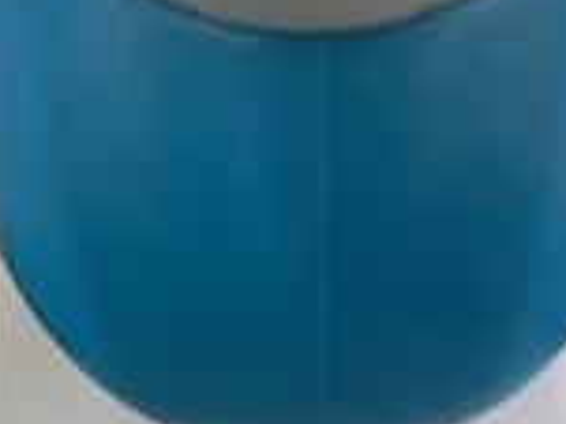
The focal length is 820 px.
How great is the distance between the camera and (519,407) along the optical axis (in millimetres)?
207

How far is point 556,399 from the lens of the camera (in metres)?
0.207

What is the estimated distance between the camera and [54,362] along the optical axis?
20.7 centimetres

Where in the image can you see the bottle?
(312,189)

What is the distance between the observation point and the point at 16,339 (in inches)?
8.22

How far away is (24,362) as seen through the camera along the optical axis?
0.207 meters

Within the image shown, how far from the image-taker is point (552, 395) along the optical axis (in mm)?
208
